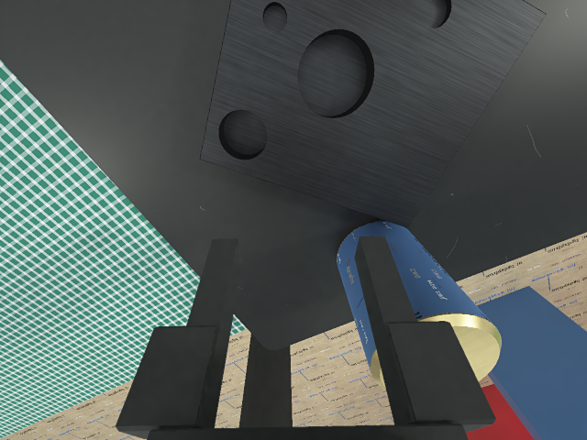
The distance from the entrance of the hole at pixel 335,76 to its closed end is 1.5 centimetres.
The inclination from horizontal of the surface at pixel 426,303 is 90 deg.
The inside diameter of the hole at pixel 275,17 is 1.3 centimetres.
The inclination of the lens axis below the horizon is 63 deg.
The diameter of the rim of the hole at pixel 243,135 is 3.1 centimetres.
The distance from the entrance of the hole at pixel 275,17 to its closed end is 0.6 centimetres.
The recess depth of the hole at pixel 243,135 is 1.6 centimetres.
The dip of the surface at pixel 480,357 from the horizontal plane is 0 deg.
